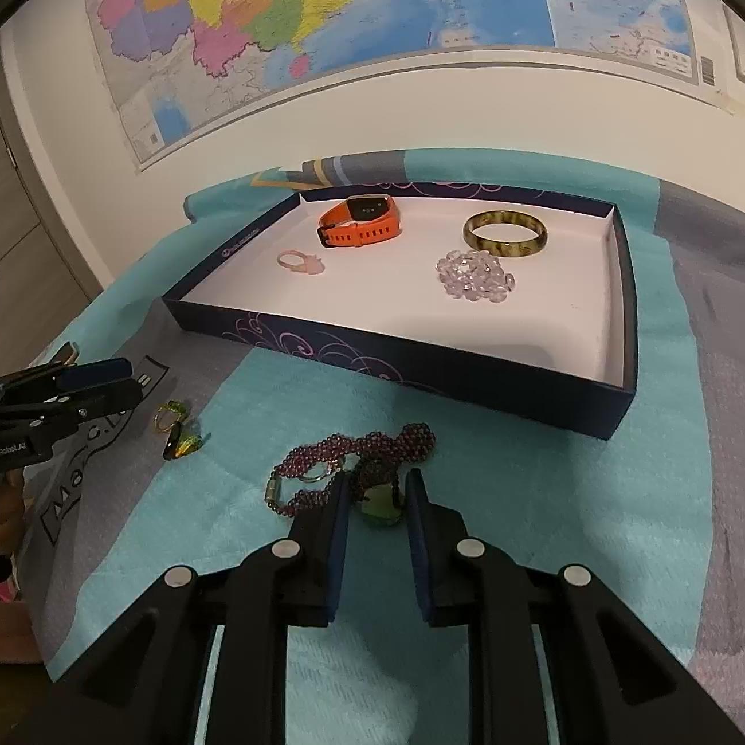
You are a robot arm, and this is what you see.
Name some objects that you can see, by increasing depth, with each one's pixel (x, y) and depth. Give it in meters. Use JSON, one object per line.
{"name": "dark red beaded necklace", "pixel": [381, 455], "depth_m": 0.139}
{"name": "clear crystal bead bracelet", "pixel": [474, 275], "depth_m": 0.193}
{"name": "green patterned bangle", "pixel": [508, 250], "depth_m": 0.203}
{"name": "pink hair tie", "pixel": [310, 265], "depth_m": 0.244}
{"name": "orange smartwatch", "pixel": [359, 220], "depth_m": 0.289}

